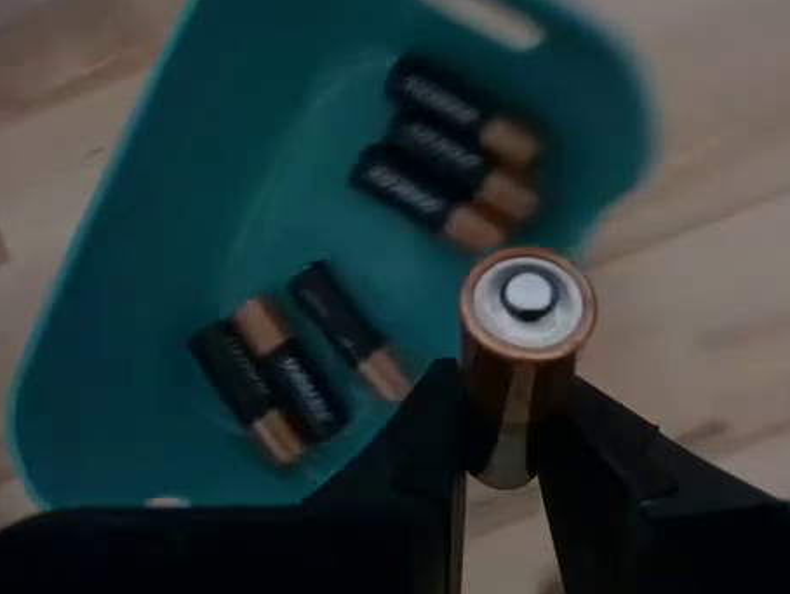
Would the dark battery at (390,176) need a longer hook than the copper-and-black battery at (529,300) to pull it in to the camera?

yes

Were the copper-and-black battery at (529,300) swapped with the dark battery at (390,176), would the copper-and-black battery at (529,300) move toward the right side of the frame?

no

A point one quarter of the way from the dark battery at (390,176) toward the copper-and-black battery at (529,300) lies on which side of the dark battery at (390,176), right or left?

right

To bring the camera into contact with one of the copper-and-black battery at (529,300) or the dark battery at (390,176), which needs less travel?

the copper-and-black battery

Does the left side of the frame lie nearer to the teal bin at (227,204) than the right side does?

yes

